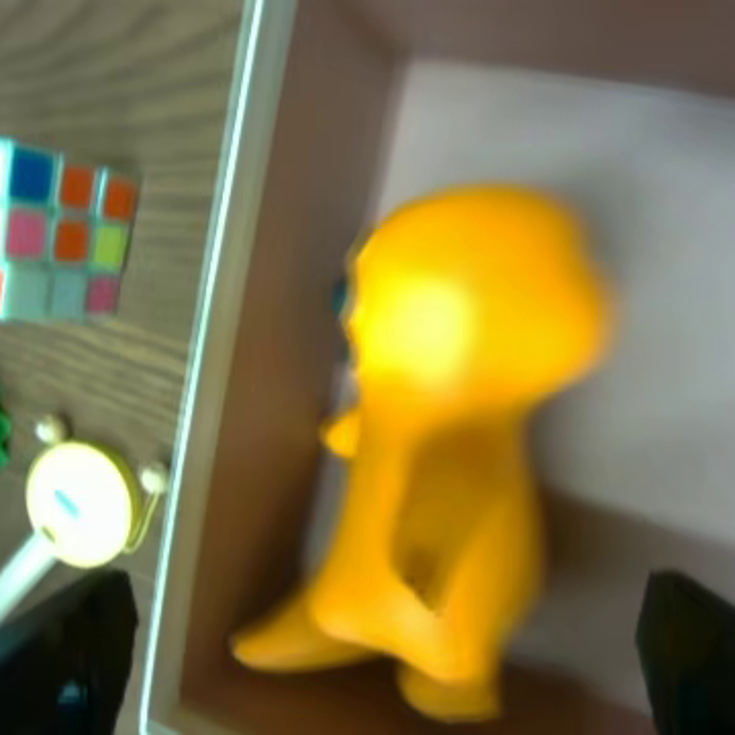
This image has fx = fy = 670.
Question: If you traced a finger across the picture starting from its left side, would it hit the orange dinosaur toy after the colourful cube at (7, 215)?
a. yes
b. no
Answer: a

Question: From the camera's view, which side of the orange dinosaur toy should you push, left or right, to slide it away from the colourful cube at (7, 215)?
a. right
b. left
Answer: b

